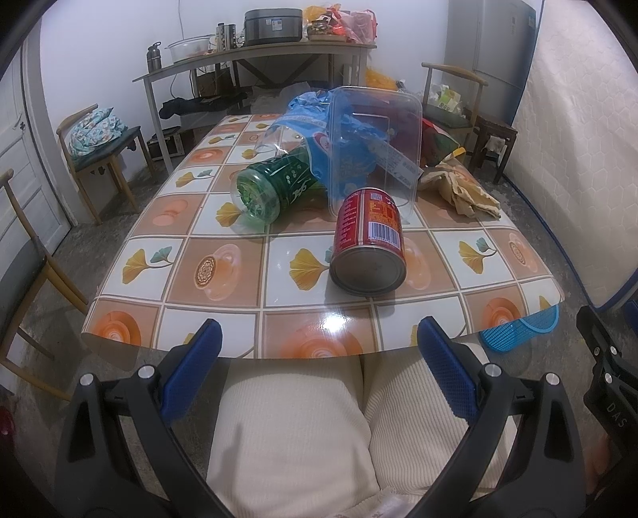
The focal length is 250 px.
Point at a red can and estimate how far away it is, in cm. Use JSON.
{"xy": [369, 239], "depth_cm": 18.3}
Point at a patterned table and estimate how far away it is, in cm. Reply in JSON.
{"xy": [223, 271], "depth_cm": 23.8}
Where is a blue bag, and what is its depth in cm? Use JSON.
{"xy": [315, 120], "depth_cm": 25.0}
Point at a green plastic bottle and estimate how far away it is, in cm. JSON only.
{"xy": [271, 187], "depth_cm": 24.9}
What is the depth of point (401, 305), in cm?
21.8
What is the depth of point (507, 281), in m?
0.236
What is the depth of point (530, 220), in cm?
112.0
